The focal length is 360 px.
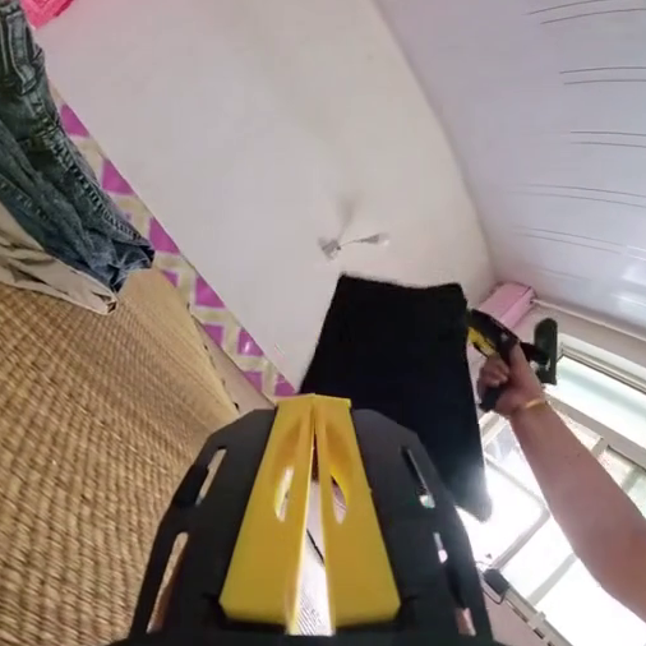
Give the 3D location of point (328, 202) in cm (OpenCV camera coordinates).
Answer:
(3.8, -79.0, 232.0)

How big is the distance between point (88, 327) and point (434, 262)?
2709mm

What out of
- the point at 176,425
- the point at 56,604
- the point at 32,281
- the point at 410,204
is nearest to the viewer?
the point at 56,604

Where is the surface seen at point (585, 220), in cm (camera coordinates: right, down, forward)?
(171.8, -75.5, 200.8)

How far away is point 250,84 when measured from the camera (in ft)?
6.319

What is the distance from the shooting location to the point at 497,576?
1.524 meters

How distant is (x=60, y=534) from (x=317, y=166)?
2.369 metres

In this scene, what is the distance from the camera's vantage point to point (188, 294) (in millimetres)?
2049

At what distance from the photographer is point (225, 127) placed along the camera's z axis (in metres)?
1.940

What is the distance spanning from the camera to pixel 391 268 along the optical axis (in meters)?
2.637

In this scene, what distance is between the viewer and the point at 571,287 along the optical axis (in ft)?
8.116

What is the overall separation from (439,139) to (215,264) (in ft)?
6.129

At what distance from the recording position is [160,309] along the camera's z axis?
987 millimetres

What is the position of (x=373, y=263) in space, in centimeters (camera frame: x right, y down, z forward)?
(35.6, -42.7, 256.4)

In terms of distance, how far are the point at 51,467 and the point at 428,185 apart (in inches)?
110.98

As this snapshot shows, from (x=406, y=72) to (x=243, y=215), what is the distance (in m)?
1.573

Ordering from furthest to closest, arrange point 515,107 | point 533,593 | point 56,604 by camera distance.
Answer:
point 515,107, point 533,593, point 56,604

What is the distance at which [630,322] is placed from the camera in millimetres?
2123

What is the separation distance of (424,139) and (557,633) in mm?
3206

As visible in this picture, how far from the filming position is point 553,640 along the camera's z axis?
1.124 m

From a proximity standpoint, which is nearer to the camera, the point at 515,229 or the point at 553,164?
the point at 553,164

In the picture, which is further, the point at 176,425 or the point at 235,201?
the point at 235,201

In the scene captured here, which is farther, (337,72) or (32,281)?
(337,72)
